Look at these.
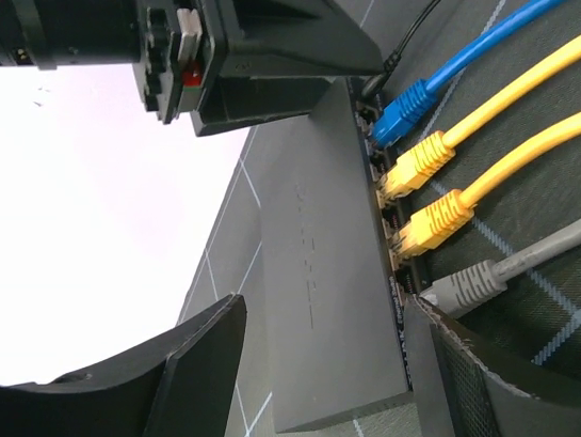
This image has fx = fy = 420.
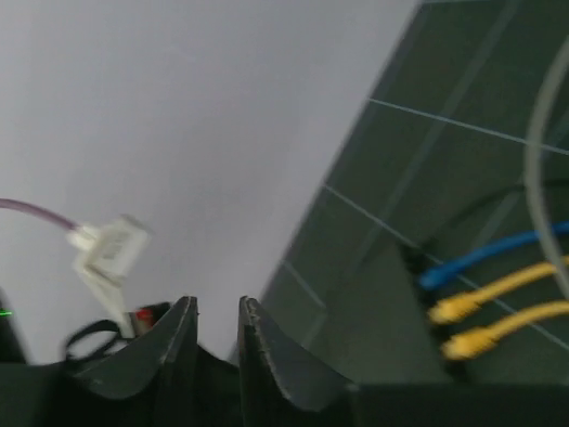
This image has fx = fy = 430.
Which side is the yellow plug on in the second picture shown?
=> Right.
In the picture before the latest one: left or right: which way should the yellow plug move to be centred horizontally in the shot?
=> Left.
